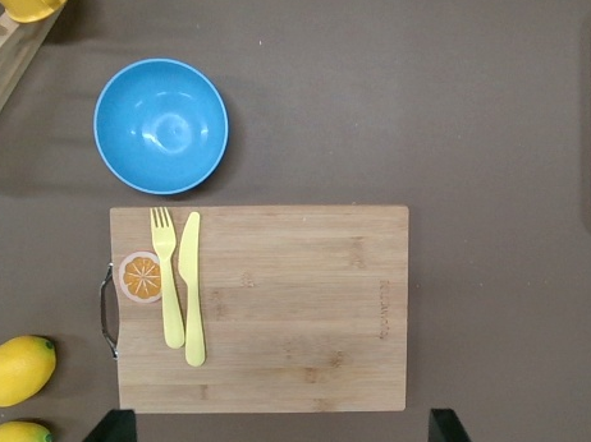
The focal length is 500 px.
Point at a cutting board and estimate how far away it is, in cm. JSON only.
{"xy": [303, 284], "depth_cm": 55.4}
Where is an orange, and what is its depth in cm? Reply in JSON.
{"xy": [138, 275], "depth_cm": 54.8}
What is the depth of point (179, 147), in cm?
54.0
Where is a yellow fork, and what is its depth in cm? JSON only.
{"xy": [164, 239], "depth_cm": 54.2}
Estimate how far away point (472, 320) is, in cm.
57.6
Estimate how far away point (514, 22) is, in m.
0.544
